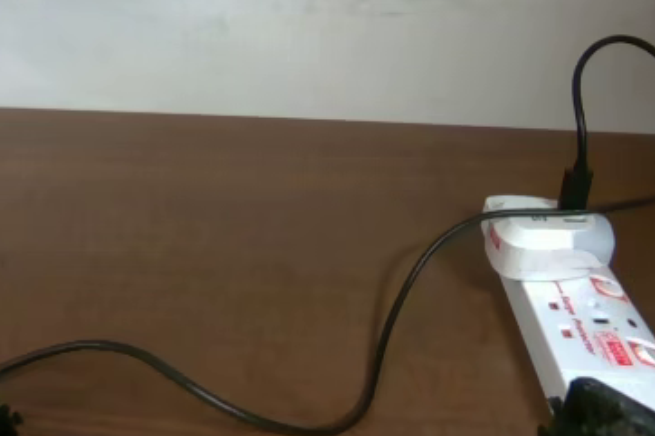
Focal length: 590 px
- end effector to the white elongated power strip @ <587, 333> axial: 7.2 in.
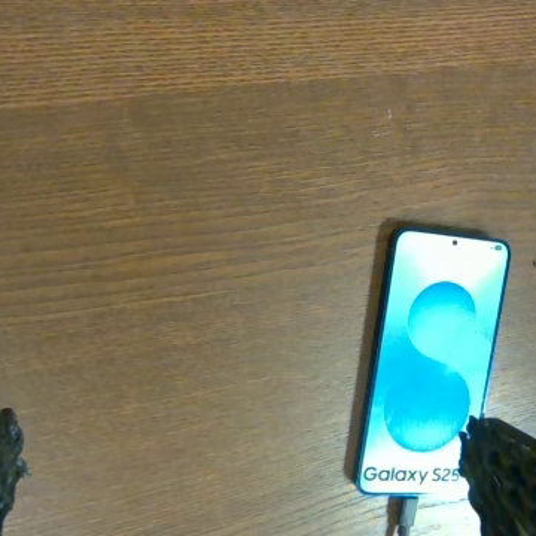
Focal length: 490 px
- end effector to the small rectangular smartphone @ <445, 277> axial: 7.0 in.
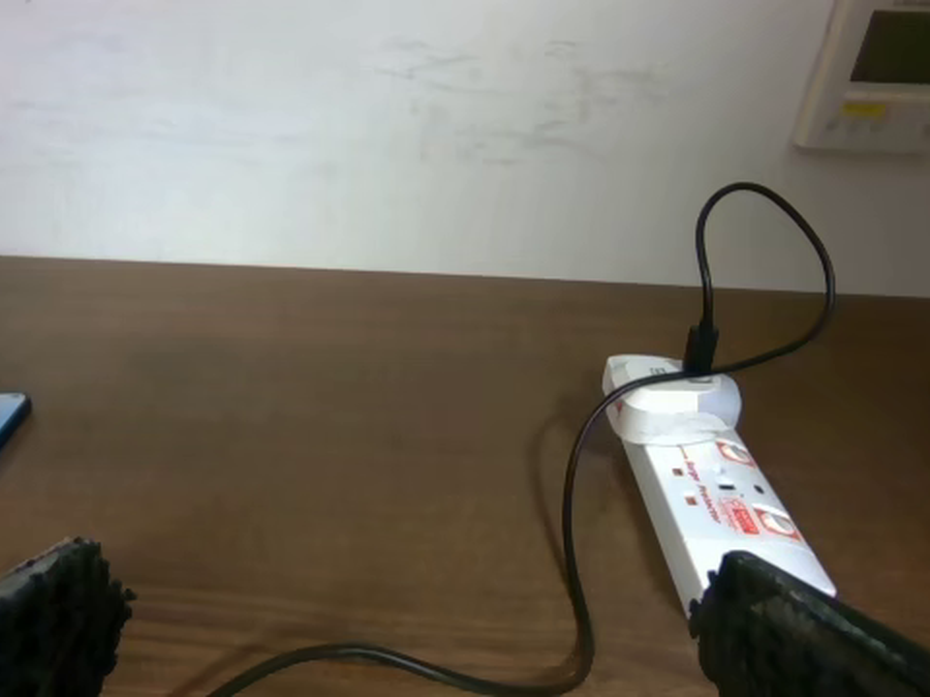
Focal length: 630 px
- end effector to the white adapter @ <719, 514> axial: 7.0 in.
